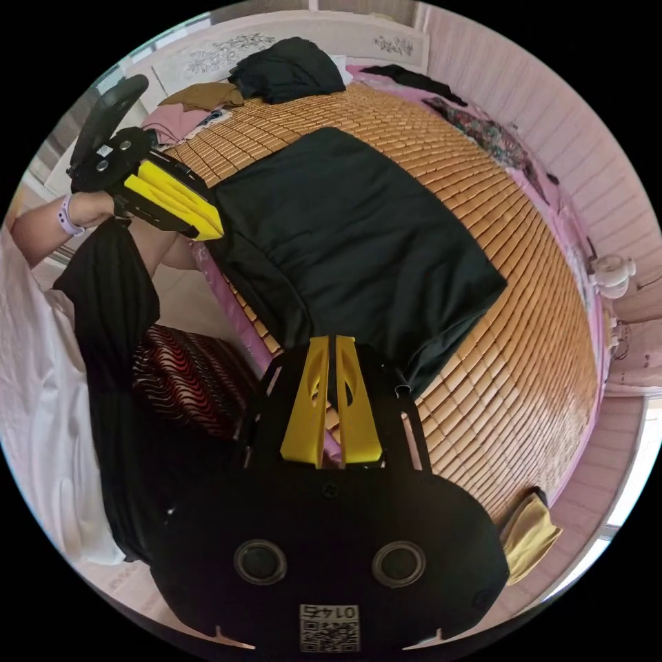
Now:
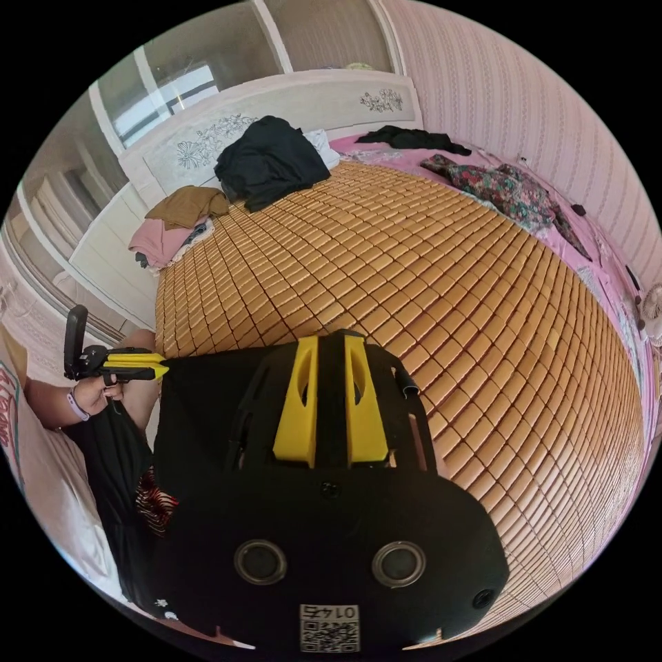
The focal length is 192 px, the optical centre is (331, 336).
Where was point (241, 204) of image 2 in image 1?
[256, 99]
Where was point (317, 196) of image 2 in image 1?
[335, 101]
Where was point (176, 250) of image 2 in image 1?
[191, 129]
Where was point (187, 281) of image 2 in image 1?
[213, 145]
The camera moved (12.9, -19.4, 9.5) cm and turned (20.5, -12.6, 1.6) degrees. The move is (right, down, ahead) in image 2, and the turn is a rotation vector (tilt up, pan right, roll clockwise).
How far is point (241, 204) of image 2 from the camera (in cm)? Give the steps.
In image 1: (256, 99)
Lens distortion: too large to triangulate
Estimated depth ≈ 53.7 cm
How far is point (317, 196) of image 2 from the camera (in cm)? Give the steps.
In image 1: (335, 101)
Lens distortion: too large to triangulate
Estimated depth ≈ 43.1 cm
